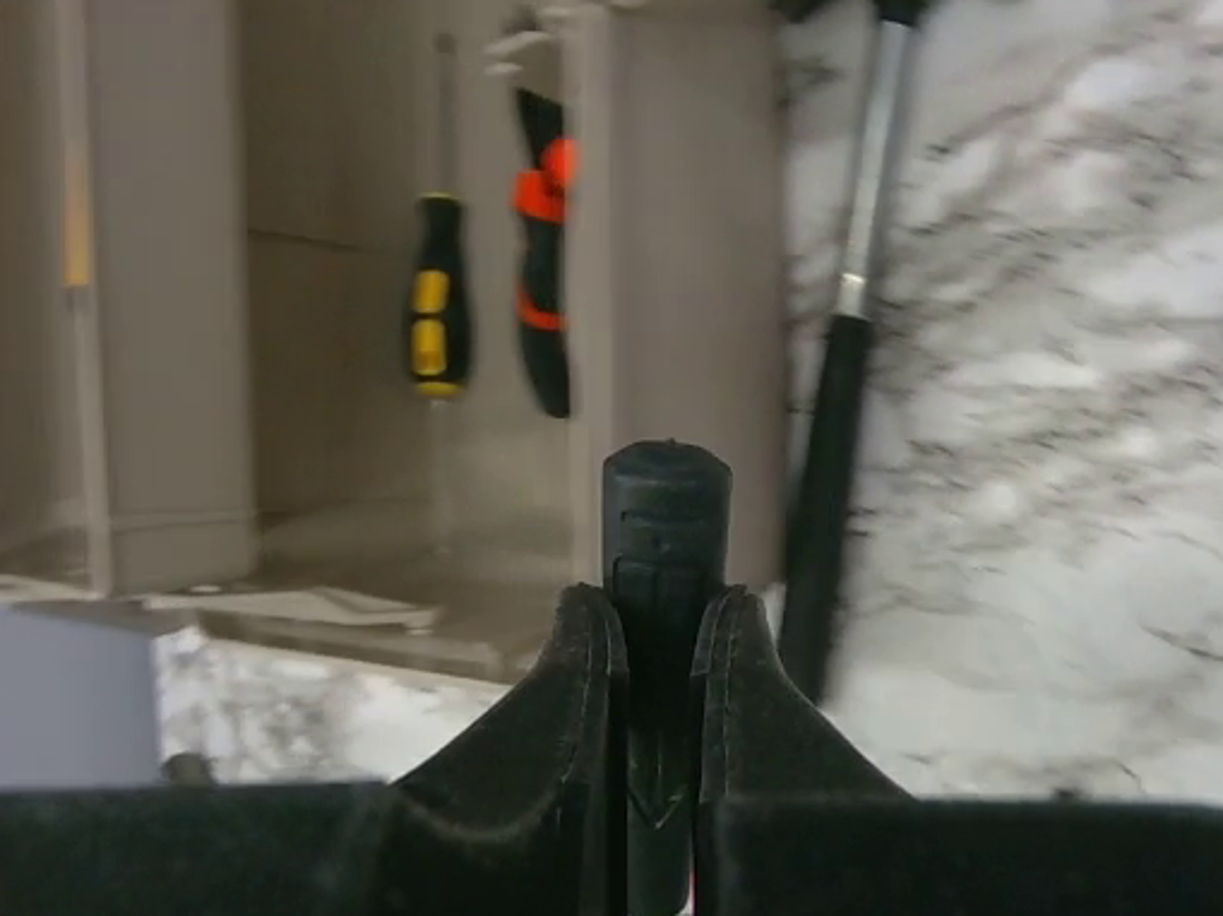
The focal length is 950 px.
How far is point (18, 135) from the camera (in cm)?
35.9
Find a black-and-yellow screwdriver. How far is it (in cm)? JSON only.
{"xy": [438, 323], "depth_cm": 39.1}
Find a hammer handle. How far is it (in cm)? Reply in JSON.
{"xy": [818, 522], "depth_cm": 29.8}
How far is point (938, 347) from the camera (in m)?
0.28
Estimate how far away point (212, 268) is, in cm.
28.5
